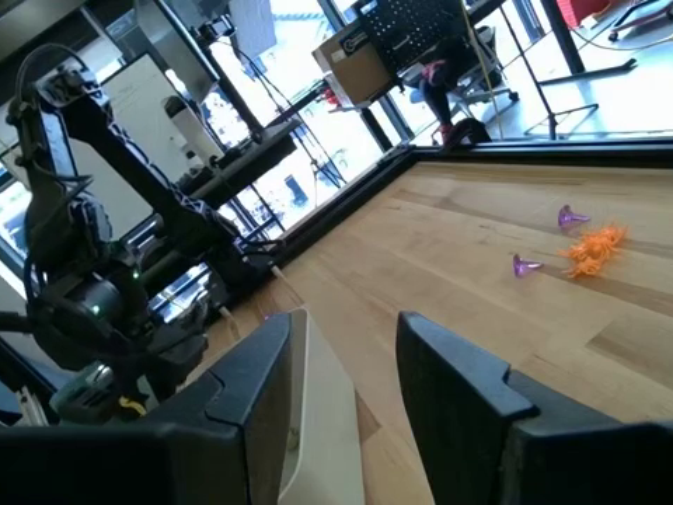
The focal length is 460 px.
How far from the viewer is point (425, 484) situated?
0.281 metres

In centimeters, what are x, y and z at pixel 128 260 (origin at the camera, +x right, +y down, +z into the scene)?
(-22.4, 0.8, 47.4)

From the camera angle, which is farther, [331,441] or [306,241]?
[306,241]

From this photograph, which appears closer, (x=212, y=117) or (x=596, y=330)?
(x=596, y=330)

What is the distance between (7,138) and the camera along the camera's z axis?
3243 mm

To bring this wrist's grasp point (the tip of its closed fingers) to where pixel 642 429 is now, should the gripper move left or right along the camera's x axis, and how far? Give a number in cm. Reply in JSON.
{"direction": "right", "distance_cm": 2.3}

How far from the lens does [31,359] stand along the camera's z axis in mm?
687

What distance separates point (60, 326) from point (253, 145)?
0.928 meters

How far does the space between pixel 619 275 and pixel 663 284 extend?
1.16 inches

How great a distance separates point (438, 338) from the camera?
0.090 metres

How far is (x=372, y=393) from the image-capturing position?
14.88 inches

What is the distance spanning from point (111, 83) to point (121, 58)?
0.377 meters

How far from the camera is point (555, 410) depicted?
0.064 metres

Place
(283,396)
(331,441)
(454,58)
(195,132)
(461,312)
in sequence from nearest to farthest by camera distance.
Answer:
(283,396), (331,441), (461,312), (195,132), (454,58)

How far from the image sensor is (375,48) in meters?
2.317

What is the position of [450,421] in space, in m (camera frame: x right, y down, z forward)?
(0.019, 0.028, 0.077)

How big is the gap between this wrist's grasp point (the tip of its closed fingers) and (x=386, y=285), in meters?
0.409

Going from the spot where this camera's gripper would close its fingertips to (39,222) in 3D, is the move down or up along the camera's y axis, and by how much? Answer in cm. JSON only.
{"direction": "up", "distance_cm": 4.8}

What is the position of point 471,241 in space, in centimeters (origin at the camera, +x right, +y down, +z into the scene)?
(14.0, -1.1, 48.3)

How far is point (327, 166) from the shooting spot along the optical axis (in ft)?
11.271

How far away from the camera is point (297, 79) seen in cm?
349.0

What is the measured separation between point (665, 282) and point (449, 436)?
298 mm

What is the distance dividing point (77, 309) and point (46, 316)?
0.087ft

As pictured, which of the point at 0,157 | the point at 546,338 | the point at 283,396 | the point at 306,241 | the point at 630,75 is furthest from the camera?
the point at 0,157

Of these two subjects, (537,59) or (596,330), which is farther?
(537,59)

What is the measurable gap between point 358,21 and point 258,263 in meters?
1.943

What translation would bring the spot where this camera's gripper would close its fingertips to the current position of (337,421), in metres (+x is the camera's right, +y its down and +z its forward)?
(-0.003, 0.098, 0.205)
